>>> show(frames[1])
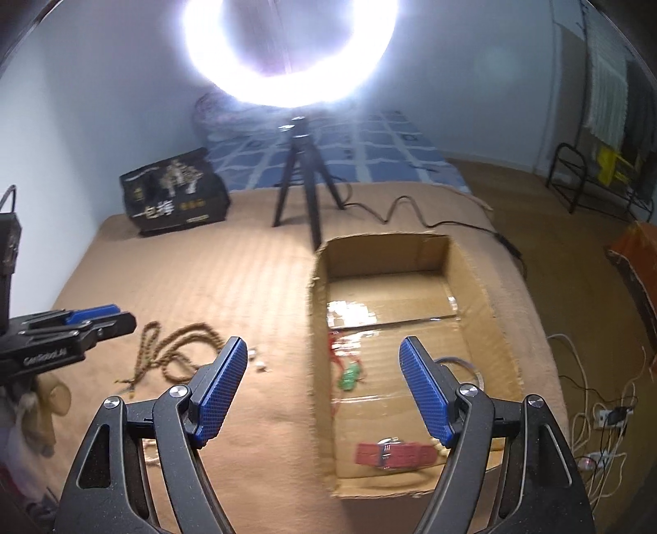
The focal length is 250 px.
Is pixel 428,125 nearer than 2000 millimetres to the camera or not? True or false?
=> True.
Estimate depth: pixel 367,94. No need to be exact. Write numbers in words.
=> One thousand two hundred five millimetres.
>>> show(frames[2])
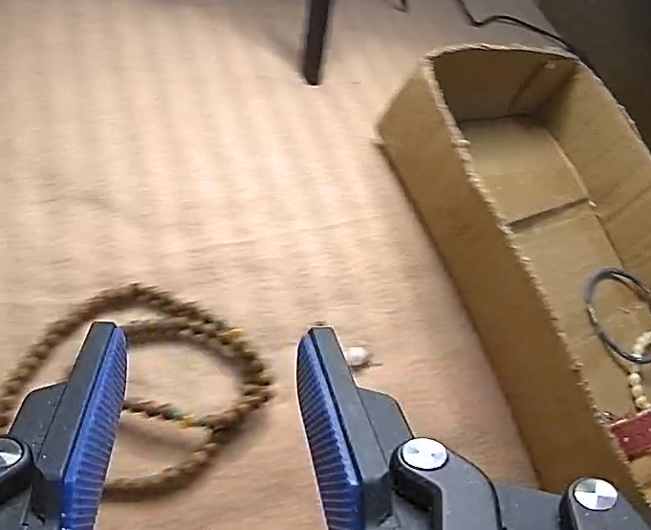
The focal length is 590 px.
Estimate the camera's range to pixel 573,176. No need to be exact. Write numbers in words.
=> Three hundred ninety-eight millimetres.
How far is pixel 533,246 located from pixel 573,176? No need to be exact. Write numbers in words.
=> Eighty-six millimetres.
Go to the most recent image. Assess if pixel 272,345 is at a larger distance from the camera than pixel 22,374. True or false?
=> True.
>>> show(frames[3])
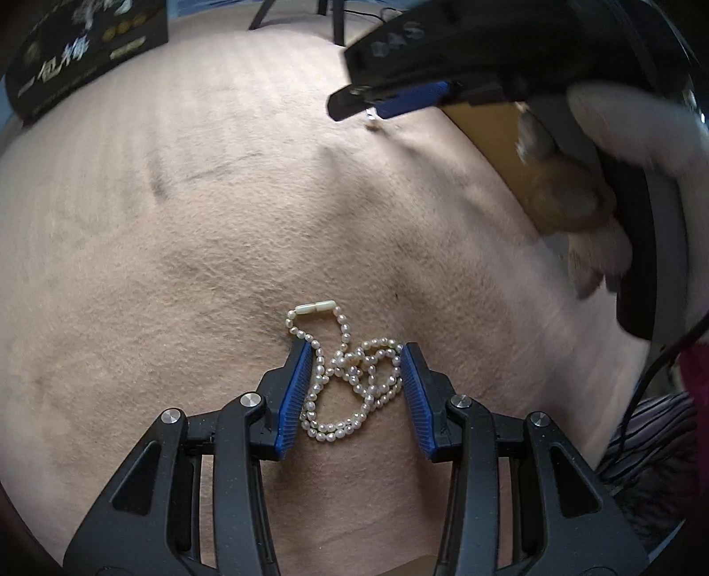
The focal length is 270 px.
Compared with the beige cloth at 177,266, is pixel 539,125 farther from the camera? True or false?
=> False.
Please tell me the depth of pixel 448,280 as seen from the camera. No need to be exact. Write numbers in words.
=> One hundred forty-eight millimetres.
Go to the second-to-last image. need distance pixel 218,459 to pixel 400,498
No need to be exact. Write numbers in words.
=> One hundred sixty-two millimetres.
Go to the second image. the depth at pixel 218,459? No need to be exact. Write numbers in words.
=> Two hundred twenty-five millimetres.
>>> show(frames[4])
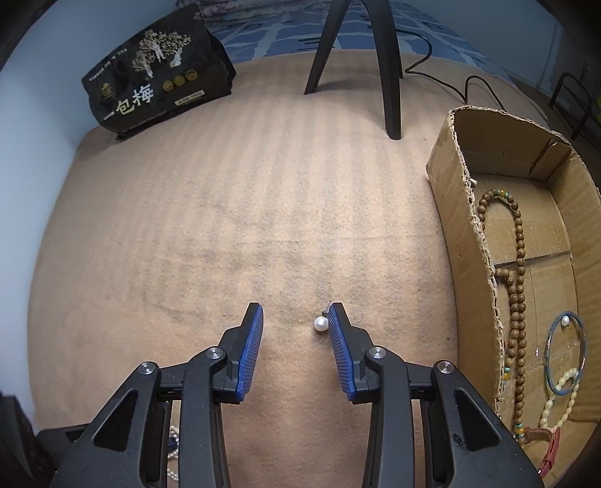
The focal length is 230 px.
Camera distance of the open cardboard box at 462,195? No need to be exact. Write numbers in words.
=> Eighty-six millimetres.
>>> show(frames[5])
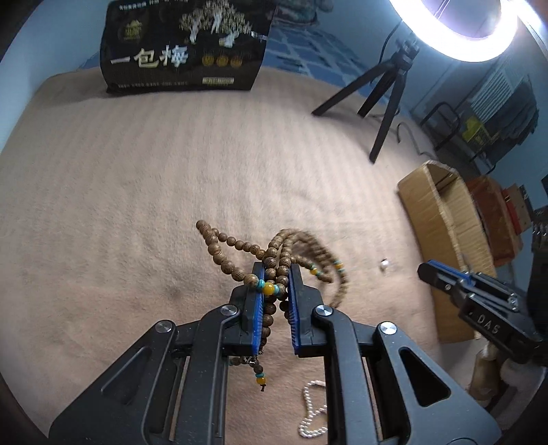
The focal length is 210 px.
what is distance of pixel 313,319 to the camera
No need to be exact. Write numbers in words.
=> Seventy-five millimetres.
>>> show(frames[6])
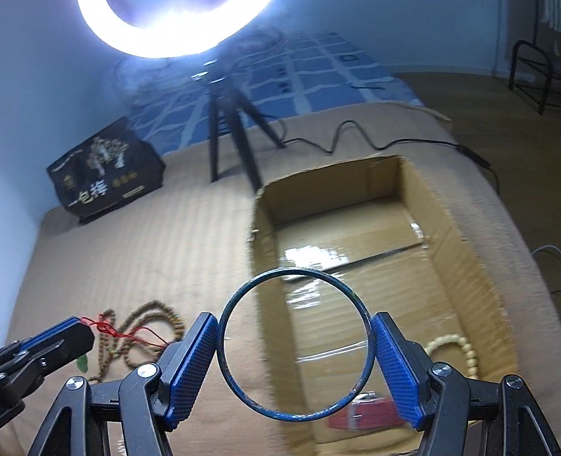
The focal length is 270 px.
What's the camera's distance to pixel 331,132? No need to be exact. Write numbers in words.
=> Four hundred thirty-six millimetres.
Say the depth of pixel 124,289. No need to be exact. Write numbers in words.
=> Three hundred thirty-one millimetres.
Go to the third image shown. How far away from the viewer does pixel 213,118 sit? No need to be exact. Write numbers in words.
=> One hundred forty-seven millimetres.
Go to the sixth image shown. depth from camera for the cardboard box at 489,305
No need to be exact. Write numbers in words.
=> One hundred fifty-seven millimetres.
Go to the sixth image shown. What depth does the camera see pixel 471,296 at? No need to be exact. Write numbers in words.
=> One hundred eighty millimetres.
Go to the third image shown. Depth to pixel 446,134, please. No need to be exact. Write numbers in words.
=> One hundred ninety-five millimetres.
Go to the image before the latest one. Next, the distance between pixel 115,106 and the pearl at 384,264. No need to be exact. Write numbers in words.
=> Three hundred ninety-eight millimetres.
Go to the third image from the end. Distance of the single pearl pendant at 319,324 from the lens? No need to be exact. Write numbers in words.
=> One hundred twenty-nine millimetres.
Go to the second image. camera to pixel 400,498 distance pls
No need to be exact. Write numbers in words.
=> Seventy-nine millimetres.
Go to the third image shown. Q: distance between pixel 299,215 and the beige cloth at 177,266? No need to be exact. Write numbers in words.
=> Sixty-nine millimetres.
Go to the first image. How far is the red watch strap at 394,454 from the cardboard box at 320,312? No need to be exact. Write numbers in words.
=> One hundred fifty-five millimetres.
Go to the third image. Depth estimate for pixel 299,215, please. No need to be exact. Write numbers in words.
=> One hundred thirty-eight millimetres.
